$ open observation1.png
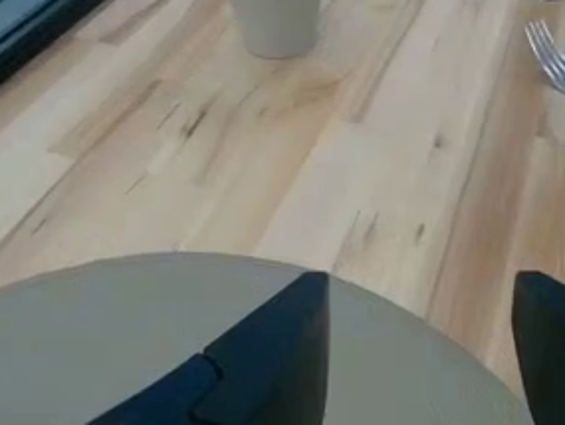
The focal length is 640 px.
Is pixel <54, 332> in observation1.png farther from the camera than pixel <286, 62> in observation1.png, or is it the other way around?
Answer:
Pixel <286, 62> in observation1.png.
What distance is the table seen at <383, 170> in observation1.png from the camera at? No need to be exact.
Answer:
Around 391 mm.
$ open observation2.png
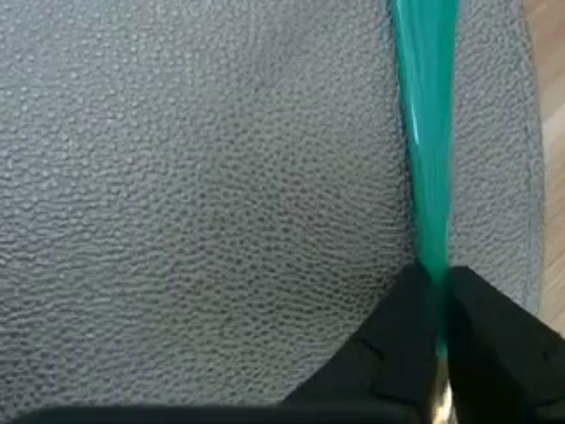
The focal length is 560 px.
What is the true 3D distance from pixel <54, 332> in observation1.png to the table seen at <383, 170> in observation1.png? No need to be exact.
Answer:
Around 201 mm.
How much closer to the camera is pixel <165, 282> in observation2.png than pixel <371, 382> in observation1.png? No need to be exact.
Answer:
191 mm.
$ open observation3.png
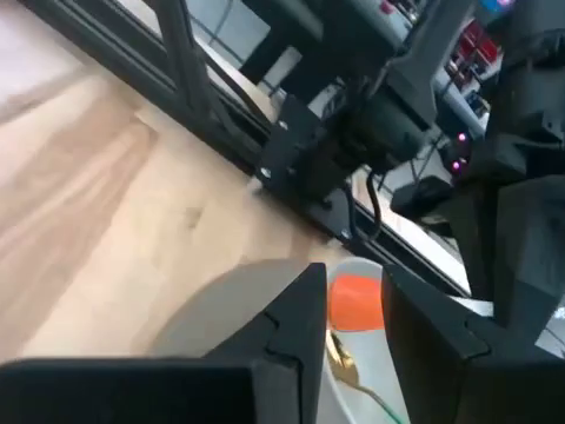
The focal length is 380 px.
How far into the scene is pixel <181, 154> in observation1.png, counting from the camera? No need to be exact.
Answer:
Around 410 mm.
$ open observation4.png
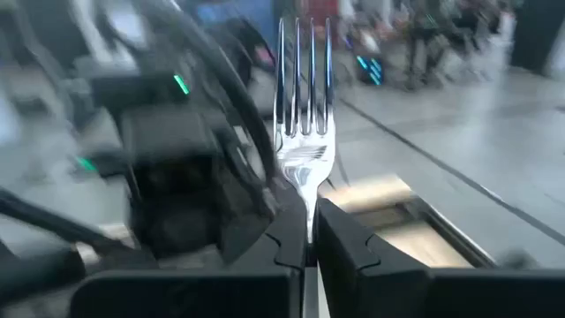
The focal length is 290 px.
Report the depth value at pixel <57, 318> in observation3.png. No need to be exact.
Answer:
Around 215 mm.
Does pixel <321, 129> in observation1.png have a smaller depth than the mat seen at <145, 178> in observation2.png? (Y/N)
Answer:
N.
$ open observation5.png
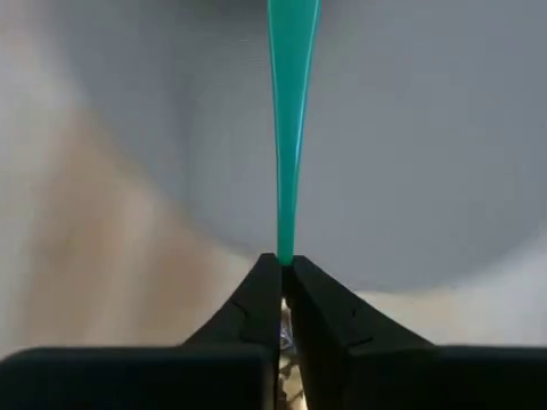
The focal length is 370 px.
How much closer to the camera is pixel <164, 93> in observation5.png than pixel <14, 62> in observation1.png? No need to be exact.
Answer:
302 mm.
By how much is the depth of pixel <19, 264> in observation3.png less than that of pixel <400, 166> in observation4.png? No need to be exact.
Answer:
2669 mm.
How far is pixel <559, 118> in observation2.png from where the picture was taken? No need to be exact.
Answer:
Around 108 mm.
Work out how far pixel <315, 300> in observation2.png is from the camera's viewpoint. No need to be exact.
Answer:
Around 106 mm.
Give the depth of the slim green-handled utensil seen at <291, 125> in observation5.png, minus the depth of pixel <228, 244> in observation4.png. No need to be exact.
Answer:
-68 mm.
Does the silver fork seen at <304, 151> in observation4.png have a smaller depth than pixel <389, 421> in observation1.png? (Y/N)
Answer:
Y.
